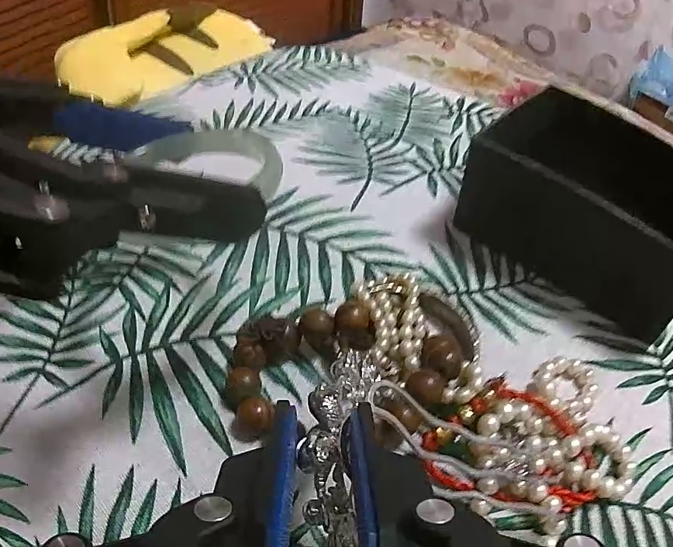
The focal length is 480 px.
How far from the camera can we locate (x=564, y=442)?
15.6 cm

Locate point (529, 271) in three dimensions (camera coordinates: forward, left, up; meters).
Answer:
(0.238, -0.101, 0.002)

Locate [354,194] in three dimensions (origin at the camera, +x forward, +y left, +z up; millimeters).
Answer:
(275, -11, 46)

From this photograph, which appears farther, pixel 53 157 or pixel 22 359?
pixel 22 359

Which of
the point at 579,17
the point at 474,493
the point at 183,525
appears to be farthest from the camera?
the point at 579,17

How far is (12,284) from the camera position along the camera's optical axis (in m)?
0.08

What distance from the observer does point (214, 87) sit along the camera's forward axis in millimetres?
380

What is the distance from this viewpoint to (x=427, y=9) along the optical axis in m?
2.02

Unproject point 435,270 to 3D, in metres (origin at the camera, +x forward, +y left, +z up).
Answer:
(0.234, -0.049, 0.002)

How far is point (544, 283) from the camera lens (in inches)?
9.12

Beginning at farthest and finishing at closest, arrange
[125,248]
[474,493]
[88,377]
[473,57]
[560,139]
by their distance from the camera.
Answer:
[473,57], [560,139], [125,248], [88,377], [474,493]

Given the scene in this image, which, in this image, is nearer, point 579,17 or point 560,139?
point 560,139

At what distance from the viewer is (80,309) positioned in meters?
0.21

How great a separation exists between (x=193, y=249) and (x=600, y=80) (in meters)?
2.08

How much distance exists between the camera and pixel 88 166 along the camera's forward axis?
0.10m

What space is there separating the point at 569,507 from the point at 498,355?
0.07 metres

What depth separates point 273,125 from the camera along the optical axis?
332mm

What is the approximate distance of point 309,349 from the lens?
0.646 ft

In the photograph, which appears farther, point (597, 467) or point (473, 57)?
point (473, 57)

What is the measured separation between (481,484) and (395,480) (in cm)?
8.1

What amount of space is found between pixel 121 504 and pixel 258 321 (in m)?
0.09

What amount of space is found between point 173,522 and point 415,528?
0.138ft

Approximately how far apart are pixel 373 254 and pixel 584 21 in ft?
6.60
